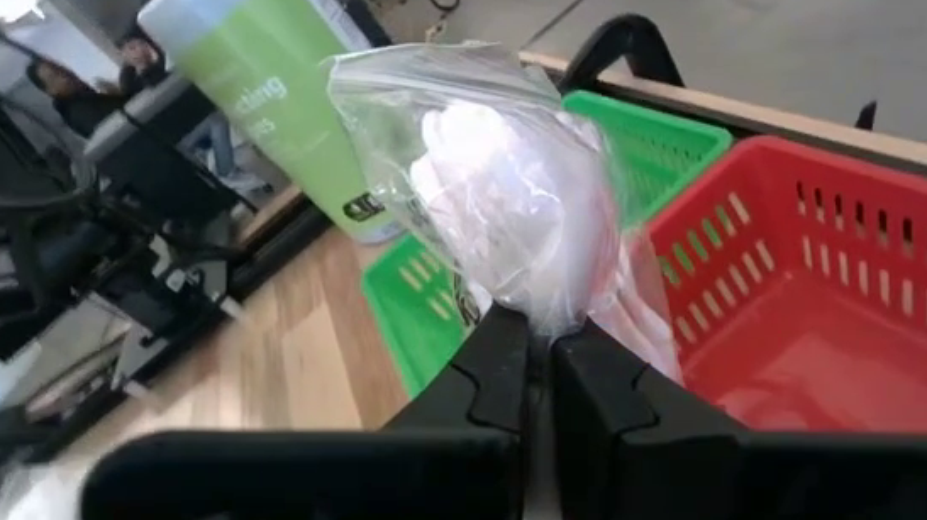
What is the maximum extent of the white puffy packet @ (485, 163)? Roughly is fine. approximately 9 cm
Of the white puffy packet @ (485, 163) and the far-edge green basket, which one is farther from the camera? the far-edge green basket
